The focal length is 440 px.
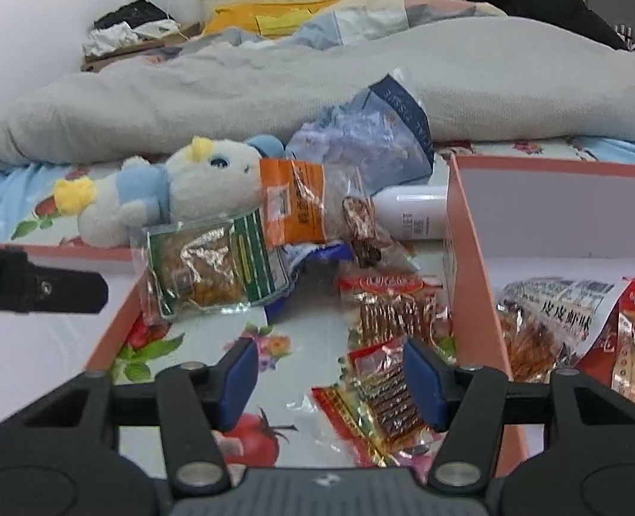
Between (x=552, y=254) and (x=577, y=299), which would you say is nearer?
(x=577, y=299)

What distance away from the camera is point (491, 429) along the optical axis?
0.224ft

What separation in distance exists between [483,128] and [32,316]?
0.674 meters

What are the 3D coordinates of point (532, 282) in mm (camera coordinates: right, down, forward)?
(190, 23, 357)

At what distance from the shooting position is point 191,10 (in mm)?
1881

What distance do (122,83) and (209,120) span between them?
0.241m

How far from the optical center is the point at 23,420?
6.4 cm

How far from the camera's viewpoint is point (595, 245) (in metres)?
0.412

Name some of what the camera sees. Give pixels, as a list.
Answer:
- deep pink box [465, 279]

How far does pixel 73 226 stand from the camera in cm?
55.6

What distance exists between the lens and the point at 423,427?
0.292 metres

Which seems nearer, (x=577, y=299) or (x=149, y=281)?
(x=577, y=299)

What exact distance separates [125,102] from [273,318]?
52.6 cm

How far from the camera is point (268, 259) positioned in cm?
41.6

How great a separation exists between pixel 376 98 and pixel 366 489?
0.515 metres

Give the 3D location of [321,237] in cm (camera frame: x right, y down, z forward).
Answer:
(0.3, -1.9, 40.4)

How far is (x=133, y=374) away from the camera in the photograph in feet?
1.139

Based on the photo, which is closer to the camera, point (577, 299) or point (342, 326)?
point (577, 299)
